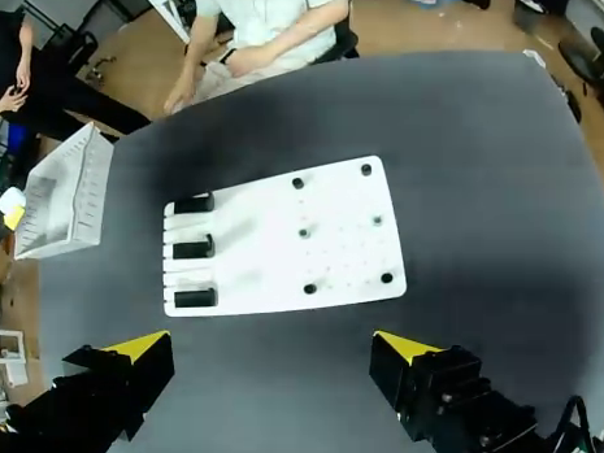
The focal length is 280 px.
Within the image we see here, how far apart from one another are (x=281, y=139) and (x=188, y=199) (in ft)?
0.469

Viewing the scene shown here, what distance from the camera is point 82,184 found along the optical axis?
0.364 meters

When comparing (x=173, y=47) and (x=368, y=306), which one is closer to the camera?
(x=368, y=306)

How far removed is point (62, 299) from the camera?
1.296 feet

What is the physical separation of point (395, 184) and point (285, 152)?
0.470 feet

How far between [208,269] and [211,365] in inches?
4.80

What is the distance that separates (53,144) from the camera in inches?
72.27

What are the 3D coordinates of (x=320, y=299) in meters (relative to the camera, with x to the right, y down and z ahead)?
(0.020, 0.076, 0.281)

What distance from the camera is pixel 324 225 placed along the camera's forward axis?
11.84 inches

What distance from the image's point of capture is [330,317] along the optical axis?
0.918 ft

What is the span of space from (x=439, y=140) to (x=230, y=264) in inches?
11.70

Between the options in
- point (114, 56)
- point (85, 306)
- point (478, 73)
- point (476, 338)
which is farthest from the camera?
point (114, 56)

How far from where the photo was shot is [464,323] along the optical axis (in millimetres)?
243

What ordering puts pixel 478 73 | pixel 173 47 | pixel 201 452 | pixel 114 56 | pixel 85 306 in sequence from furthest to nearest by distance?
1. pixel 114 56
2. pixel 173 47
3. pixel 85 306
4. pixel 478 73
5. pixel 201 452

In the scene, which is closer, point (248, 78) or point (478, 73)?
point (478, 73)

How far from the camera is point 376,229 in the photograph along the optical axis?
286mm

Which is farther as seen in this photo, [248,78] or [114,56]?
[114,56]

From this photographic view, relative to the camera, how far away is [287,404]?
26.3cm

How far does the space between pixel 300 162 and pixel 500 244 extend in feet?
0.853

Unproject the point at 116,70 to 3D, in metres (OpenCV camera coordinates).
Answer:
(-1.840, -1.644, 1.996)

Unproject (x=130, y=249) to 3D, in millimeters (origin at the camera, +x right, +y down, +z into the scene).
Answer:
(-269, 34, 372)

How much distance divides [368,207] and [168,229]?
265 mm

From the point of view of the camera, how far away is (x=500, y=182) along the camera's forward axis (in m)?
0.268
